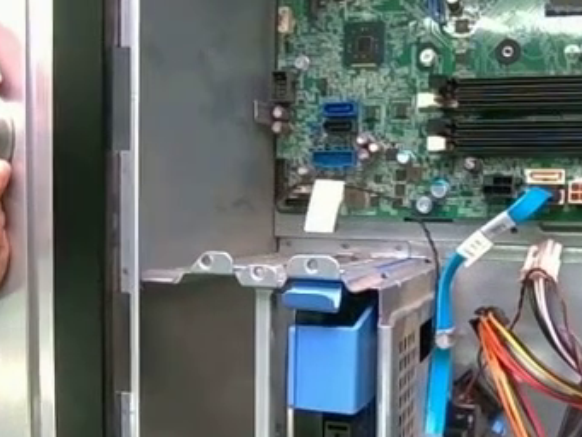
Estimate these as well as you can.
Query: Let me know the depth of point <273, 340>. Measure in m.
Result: That's 0.218 m.
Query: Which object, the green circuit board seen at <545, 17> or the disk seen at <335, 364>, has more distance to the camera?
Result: My answer is the green circuit board.
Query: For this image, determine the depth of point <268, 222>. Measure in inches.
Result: Maybe 14.6 in.
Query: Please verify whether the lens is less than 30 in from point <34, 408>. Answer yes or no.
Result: Yes.
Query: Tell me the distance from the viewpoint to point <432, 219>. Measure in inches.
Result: 13.2 in from the camera.
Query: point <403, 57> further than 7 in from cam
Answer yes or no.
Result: Yes.
